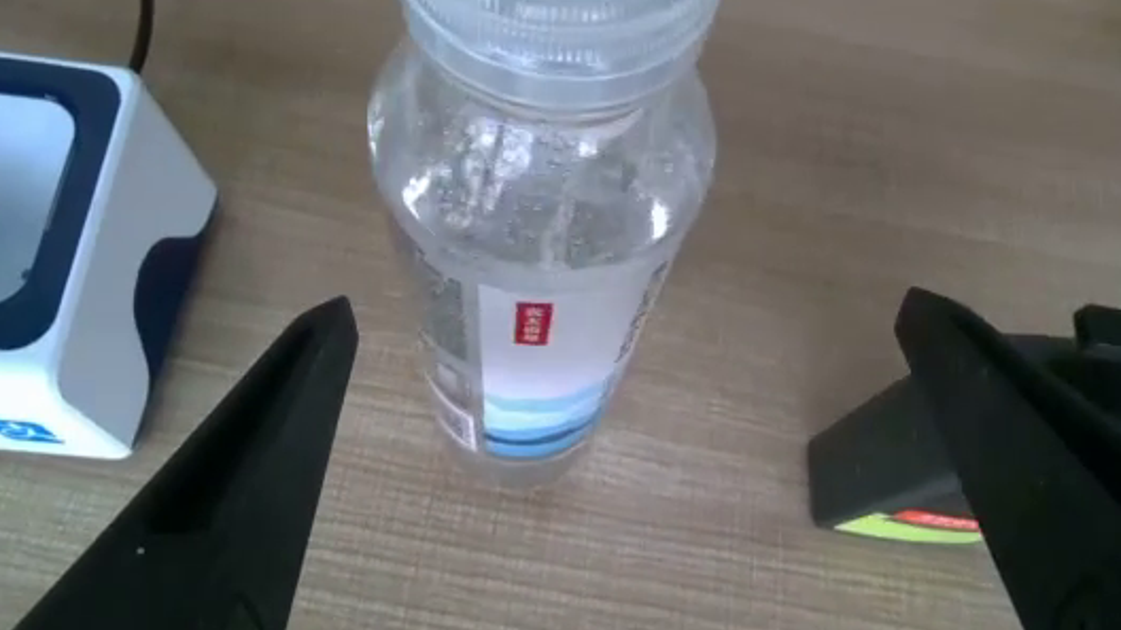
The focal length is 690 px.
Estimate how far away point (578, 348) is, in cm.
12.9
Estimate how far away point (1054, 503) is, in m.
0.081
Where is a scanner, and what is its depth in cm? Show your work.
Pixel: (94, 365)
Endpoints: (28, 450), (58, 63)
Size in the image = sqrt((58 - 28)^2 + (450 - 63)^2) = 388 px
Actual size ≈ 11.9 cm
Distance from the camera = focal length * actual size / size in the image = 690 * 11.9 / 388 = 21.2 cm
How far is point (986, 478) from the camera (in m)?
0.095
